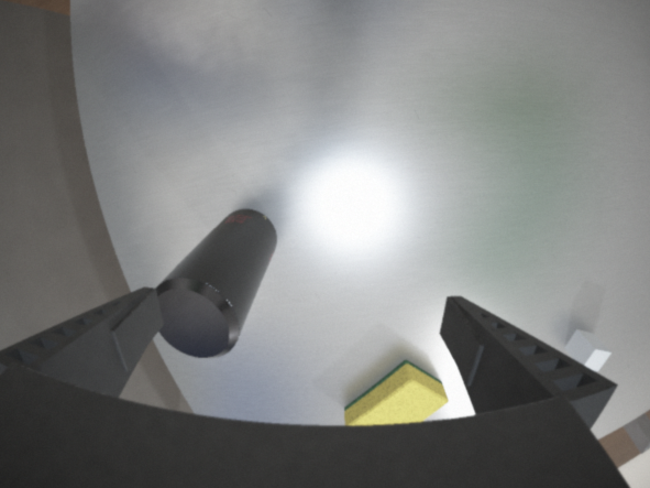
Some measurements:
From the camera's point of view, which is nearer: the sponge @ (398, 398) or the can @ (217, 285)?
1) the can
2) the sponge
1) the can
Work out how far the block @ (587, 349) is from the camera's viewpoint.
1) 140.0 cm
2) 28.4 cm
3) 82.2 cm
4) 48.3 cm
2) 28.4 cm
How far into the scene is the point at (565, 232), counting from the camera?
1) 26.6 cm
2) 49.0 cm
1) 26.6 cm
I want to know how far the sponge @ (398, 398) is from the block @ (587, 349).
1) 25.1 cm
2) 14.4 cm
1) 25.1 cm
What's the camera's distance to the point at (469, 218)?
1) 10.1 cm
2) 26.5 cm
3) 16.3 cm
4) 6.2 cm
2) 26.5 cm
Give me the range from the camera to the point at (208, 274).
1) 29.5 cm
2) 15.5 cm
2) 15.5 cm
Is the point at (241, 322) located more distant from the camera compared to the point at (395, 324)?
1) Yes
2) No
2) No
